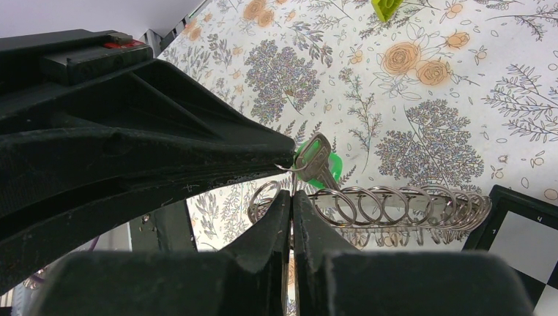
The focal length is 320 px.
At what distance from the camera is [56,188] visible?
0.319 feet

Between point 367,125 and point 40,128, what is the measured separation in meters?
0.28

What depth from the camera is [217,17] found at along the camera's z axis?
56.6 centimetres

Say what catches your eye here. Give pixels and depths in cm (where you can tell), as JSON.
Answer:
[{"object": "green key", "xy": [319, 162], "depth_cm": 16.7}, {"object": "keyring", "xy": [390, 207]}]

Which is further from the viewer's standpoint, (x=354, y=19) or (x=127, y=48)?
(x=354, y=19)

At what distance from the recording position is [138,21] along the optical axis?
69.2 centimetres

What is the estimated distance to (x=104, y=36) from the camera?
0.446ft

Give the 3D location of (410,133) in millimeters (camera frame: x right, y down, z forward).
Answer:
(128, -24, 301)

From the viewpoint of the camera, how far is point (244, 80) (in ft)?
1.54

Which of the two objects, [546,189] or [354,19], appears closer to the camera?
[546,189]

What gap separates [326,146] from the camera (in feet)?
0.55

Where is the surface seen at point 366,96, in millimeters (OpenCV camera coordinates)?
(96, -68, 341)

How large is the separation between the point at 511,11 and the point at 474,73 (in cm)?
6.8

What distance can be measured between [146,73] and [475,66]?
28.3cm

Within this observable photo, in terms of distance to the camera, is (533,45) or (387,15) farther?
(387,15)

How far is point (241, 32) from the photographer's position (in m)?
0.51

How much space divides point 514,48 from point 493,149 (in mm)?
97

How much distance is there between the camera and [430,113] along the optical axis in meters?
0.30
